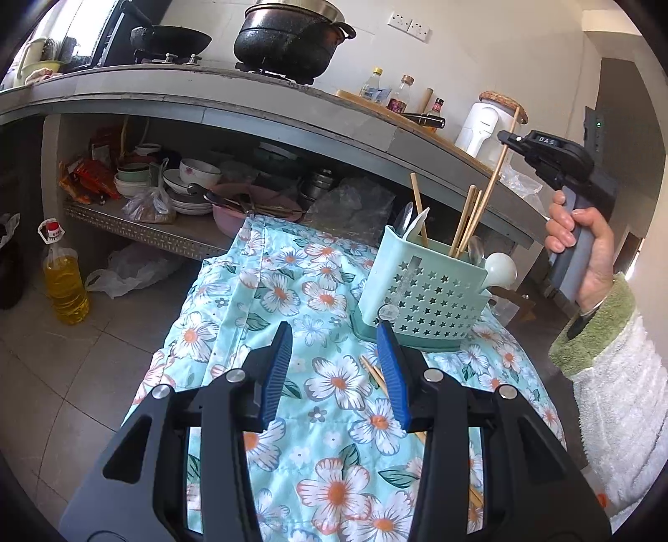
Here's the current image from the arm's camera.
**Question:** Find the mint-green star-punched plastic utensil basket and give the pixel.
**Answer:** (422,292)

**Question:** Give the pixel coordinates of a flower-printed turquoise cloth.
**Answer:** (292,292)

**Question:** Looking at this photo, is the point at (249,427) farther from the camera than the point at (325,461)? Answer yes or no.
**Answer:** no

